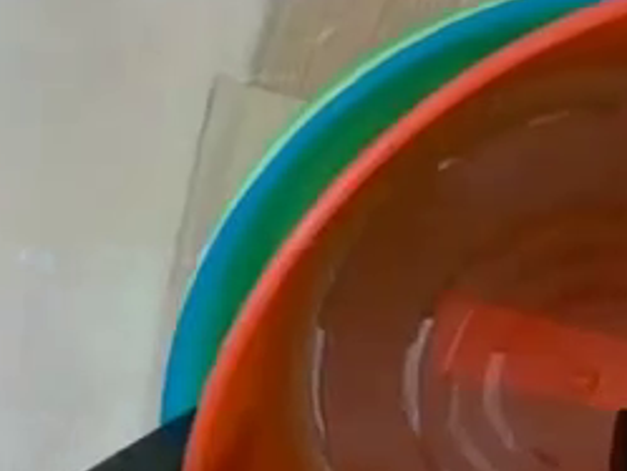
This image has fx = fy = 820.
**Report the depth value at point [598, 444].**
about 13.5 cm

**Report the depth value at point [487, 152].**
about 12.4 cm

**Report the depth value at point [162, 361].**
about 16.0 cm

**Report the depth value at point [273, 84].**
about 14.7 cm

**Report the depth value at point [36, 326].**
about 15.8 cm

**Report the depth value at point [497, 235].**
about 12.8 cm

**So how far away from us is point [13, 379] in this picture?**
about 16.1 cm

